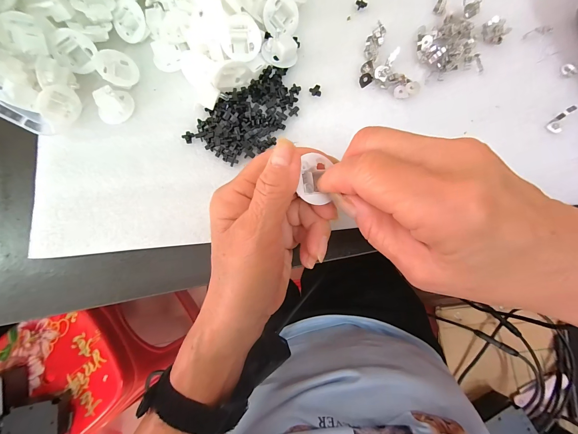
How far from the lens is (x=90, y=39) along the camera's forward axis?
0.725 ft

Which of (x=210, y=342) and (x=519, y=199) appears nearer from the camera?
(x=519, y=199)

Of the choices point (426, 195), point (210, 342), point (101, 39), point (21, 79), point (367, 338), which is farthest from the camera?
point (367, 338)

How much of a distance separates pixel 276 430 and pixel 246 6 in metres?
0.381

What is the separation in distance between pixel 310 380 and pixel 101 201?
0.849 feet

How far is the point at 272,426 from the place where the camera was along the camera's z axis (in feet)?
0.796

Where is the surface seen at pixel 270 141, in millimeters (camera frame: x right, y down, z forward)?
(-16, -66, 223)

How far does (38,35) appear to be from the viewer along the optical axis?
0.200 meters

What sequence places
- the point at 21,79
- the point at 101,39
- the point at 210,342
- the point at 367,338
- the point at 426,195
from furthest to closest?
the point at 367,338
the point at 101,39
the point at 21,79
the point at 210,342
the point at 426,195

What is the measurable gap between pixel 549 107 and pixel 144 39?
0.370m

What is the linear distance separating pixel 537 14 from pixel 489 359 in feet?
1.640

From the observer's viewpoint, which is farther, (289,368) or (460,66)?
(289,368)

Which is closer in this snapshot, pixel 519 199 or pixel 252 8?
pixel 519 199

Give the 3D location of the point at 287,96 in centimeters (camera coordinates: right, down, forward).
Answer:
(-0.1, -10.8, 22.9)

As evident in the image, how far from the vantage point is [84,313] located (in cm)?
54.1

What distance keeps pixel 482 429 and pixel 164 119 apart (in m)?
0.445

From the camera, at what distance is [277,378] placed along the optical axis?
0.899 feet

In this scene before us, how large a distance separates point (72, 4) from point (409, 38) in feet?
0.951

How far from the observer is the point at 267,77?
0.751ft

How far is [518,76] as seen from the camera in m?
0.227

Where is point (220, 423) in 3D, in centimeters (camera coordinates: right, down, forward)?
(-4.6, 13.7, 17.0)

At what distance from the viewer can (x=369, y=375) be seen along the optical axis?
0.819 ft

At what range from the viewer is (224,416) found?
0.170 m
